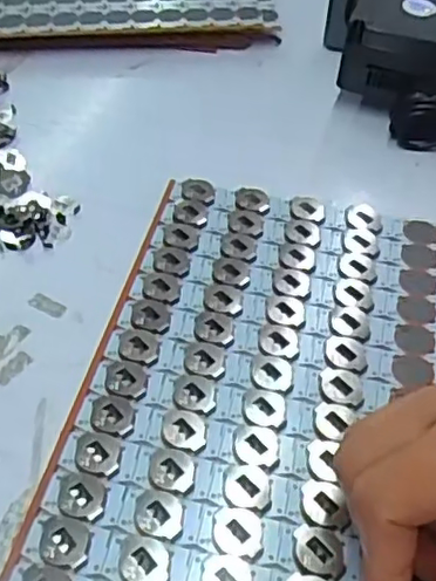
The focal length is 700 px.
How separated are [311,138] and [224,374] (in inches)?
7.25

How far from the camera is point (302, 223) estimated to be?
1.197ft

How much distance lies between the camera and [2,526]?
0.260 m

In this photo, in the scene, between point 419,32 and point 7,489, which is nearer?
point 7,489

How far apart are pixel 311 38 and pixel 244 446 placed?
330 millimetres

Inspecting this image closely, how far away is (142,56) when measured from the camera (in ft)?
1.584

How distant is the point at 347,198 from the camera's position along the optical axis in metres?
0.380

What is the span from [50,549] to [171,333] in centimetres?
10.9

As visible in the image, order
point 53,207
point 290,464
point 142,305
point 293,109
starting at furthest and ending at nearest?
point 293,109, point 53,207, point 142,305, point 290,464

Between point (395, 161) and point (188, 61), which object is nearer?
point (395, 161)

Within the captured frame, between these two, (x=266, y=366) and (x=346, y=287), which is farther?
(x=346, y=287)

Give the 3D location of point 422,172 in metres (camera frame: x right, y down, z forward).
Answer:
(0.118, -0.068, 0.404)

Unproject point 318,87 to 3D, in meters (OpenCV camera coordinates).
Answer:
(0.067, -0.136, 0.467)

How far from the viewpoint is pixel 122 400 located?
291mm

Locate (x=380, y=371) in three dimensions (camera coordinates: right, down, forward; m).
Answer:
(0.072, 0.036, 0.307)

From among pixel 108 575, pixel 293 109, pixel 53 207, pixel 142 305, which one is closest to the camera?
pixel 108 575

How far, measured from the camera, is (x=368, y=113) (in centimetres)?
43.7

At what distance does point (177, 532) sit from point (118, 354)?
0.085 metres

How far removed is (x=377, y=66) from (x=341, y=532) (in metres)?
0.274

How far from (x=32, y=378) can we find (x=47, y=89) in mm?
231

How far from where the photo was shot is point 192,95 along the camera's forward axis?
448 mm

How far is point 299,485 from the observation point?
270mm

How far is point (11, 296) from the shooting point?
33.5 centimetres
